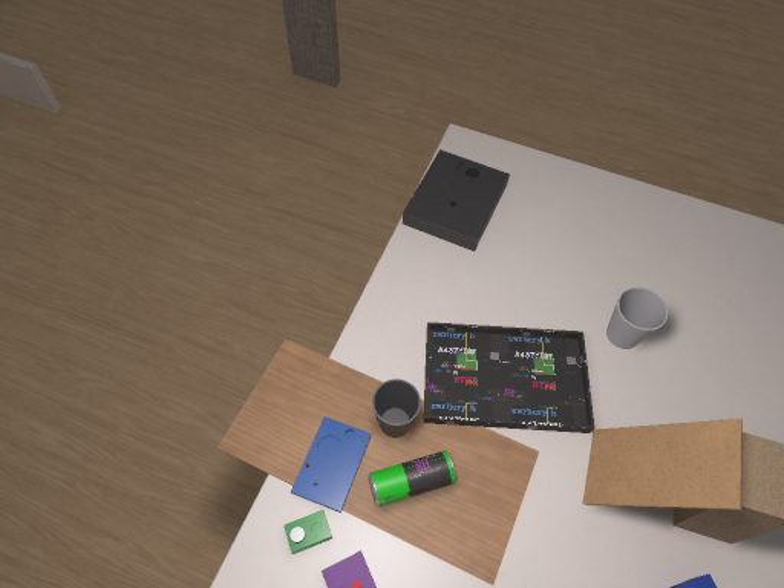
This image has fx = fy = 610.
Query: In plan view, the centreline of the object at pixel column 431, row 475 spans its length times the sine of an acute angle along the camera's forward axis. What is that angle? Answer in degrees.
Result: 17
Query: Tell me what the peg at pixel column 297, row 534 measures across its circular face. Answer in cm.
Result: 2
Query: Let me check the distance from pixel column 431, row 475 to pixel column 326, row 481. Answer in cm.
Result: 17
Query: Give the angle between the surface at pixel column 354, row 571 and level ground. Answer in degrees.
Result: 0
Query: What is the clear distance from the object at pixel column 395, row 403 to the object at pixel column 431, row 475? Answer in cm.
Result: 5
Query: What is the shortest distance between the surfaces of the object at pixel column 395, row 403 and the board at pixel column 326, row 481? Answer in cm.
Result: 2
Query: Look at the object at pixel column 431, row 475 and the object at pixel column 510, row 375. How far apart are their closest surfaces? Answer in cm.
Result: 5
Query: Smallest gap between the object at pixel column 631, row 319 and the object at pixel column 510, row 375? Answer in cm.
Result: 5
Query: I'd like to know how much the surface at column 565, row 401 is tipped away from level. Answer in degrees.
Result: 0
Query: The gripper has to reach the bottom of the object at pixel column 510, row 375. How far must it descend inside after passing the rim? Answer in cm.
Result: 2
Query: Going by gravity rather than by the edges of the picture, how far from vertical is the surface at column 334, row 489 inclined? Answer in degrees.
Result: 90
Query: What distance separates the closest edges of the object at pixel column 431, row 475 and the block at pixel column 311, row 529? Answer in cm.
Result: 8
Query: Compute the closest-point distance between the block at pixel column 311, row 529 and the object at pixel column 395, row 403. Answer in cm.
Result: 15
